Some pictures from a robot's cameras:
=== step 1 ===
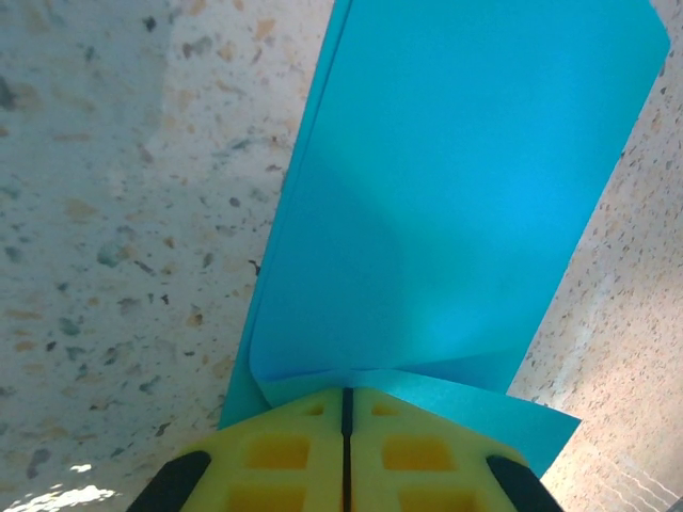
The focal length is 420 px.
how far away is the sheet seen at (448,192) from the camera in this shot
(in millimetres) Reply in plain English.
Close to 88mm.
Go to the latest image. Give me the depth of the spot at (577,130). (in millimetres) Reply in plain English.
The depth is 106mm.
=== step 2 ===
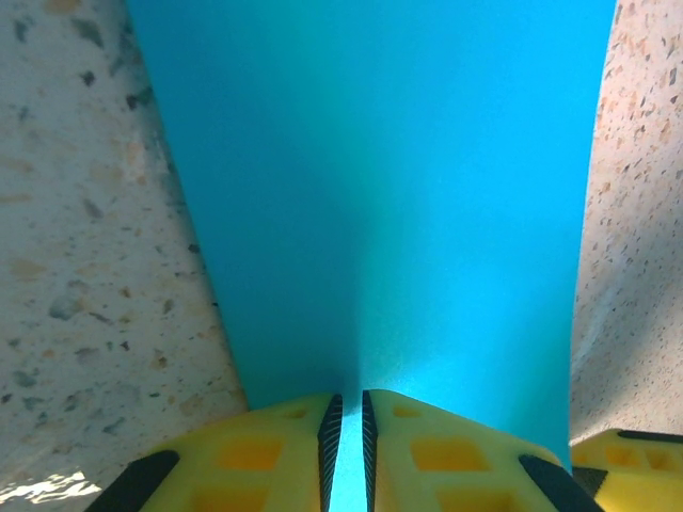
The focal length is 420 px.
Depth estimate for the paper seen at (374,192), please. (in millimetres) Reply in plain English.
About 75mm from the camera.
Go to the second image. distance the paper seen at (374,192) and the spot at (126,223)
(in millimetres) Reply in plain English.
Estimated: 40mm.
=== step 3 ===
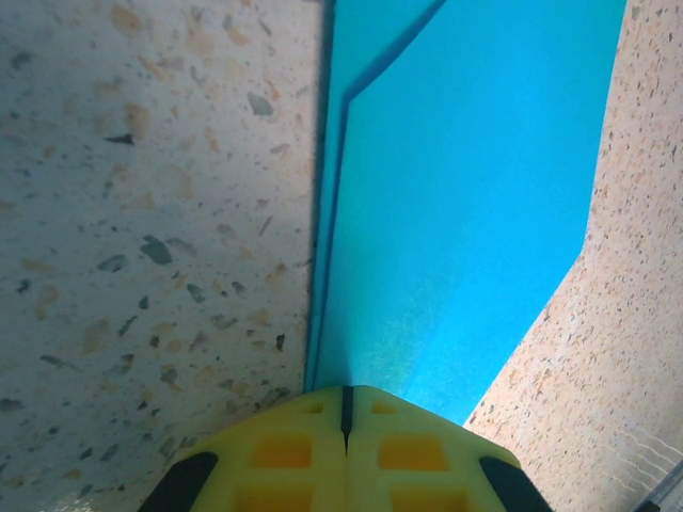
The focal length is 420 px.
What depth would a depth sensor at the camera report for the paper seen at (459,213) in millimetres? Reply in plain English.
Approximately 95mm.
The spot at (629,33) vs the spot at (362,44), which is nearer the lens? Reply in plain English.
The spot at (362,44) is closest.
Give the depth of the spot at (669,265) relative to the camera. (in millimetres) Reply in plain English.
It's roughly 203mm from the lens.
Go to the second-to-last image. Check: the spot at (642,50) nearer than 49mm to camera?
no
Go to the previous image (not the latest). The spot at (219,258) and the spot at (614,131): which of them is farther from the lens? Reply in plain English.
That's the spot at (614,131).
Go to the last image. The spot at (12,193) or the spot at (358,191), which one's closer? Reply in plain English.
The spot at (12,193) is closer.
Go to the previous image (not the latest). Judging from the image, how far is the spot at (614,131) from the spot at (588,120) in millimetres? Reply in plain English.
Best guess: 14mm.
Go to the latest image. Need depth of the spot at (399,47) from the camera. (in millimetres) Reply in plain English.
The camera is 72mm from the spot at (399,47).
